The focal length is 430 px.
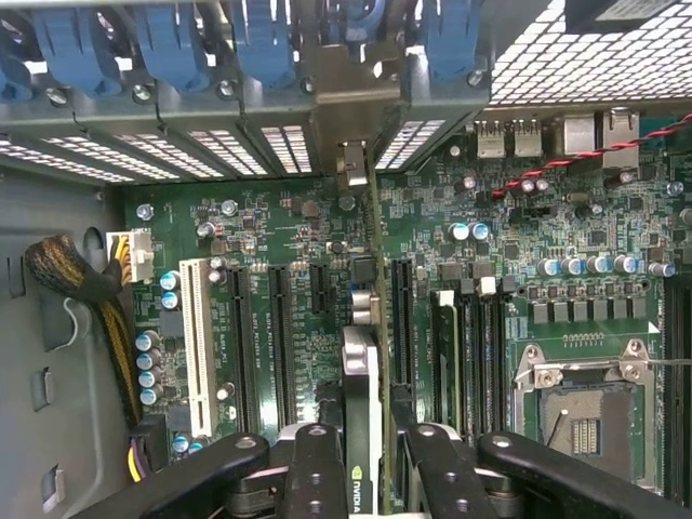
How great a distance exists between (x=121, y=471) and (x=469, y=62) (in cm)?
22.9

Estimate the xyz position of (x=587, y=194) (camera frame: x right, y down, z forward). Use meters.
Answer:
(0.125, -0.036, 0.217)

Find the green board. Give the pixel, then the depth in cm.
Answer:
(508, 249), 21.7 cm

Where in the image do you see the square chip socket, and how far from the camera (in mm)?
(584, 416), 222 mm

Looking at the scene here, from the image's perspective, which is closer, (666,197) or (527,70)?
(527,70)

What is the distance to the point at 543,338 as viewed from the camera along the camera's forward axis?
8.68 inches

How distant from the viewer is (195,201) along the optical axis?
0.694 feet

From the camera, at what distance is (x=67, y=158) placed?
0.14 metres

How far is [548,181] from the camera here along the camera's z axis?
21.5 centimetres

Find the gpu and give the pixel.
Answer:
(359, 378)

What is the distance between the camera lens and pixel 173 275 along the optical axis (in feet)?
0.68

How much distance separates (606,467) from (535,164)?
0.540 feet

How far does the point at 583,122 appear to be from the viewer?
0.19 m

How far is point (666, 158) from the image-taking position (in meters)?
0.22

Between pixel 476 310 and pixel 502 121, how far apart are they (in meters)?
0.09

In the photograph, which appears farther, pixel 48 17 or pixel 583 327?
pixel 583 327

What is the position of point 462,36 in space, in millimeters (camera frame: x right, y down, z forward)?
(25, -49, 91)

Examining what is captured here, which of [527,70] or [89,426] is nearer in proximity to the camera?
[527,70]

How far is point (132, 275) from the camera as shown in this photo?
190mm

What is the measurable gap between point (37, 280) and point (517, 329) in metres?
0.21
